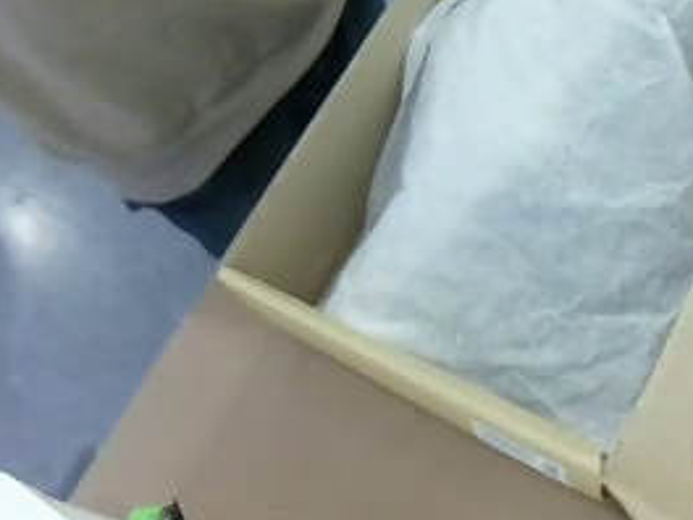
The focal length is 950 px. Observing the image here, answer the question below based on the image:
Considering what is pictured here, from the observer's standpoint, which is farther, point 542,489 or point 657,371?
point 542,489

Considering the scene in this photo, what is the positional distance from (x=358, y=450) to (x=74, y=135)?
28.1 cm

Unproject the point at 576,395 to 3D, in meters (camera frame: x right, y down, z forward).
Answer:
(0.110, 0.066, 0.448)

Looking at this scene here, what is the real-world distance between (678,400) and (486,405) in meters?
0.085

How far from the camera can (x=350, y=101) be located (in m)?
0.521

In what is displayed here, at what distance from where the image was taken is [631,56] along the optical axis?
0.460 m

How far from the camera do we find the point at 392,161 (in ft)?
1.689

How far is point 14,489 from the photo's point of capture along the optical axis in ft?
1.459

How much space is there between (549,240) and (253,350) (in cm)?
21.5

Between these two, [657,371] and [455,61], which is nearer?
[657,371]

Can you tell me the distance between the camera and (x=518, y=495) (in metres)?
0.516

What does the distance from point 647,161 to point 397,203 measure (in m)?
0.130

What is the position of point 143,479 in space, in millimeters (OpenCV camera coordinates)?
(-128, 139, 583)

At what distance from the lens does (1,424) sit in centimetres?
176.8

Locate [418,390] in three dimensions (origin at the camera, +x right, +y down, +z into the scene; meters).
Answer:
(0.033, 0.060, 0.438)

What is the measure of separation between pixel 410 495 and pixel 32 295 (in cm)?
146.9

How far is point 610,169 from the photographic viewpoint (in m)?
0.466

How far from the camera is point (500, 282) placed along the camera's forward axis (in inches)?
17.98

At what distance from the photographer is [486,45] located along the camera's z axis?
48.4cm

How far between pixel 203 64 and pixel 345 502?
0.303 meters
